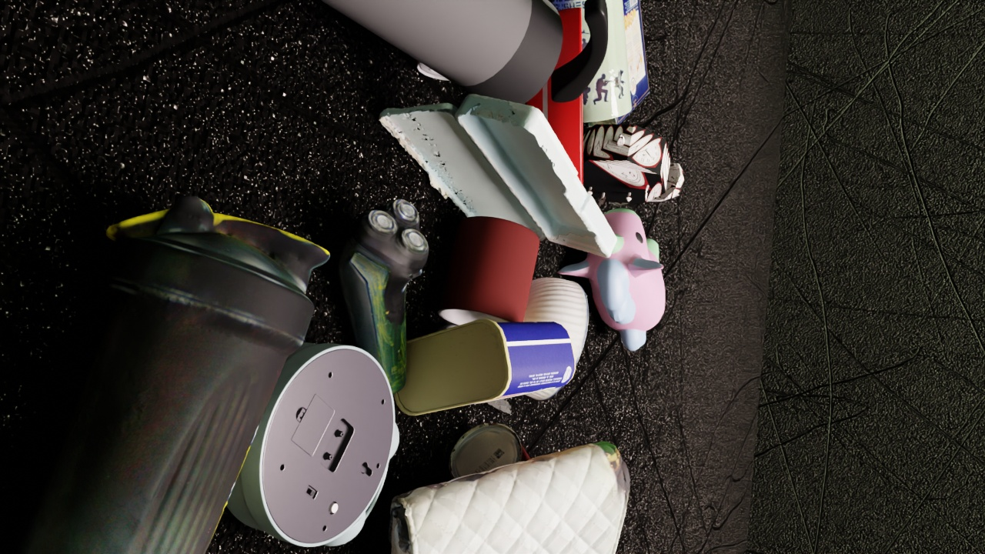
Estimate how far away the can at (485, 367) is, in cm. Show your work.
Edges: (395, 395), (574, 360)
True size ~ 14.2 cm
Size in pixels = sqrt((574 - 395)**2 + (395 - 360)**2) = 182 px
Focal length ~ 710 px
Distance from the camera = focal length * true size / size in pixels = 710 * 14.2 / 182 = 55.4 cm
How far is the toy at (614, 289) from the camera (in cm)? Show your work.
Edges: (567, 265), (641, 347)
True size ~ 13.9 cm
Size in pixels = sqrt((641 - 567)**2 + (347 - 265)**2) = 110 px
Distance from the camera = focal length * true size / size in pixels = 710 * 13.9 / 110 = 89.7 cm
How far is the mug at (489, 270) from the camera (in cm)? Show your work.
Edges: (480, 216), (456, 323)
True size ~ 9.6 cm
Size in pixels = sqrt((480 - 456)**2 + (323 - 216)**2) = 110 px
Distance from the camera = focal length * true size / size in pixels = 710 * 9.6 / 110 = 62.0 cm
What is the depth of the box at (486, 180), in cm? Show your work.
Edges: (382, 112), (616, 250)
True size ~ 21.6 cm
Size in pixels = sqrt((616 - 382)**2 + (250 - 112)**2) = 272 px
Distance from the camera = focal length * true size / size in pixels = 710 * 21.6 / 272 = 56.4 cm
